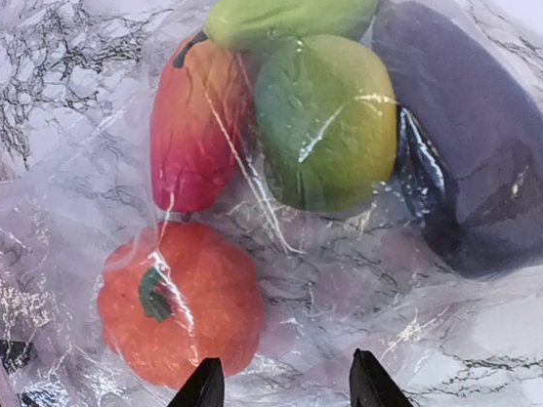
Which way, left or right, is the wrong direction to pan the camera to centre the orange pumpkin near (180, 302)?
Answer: Right
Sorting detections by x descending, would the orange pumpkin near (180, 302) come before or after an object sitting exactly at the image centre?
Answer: After
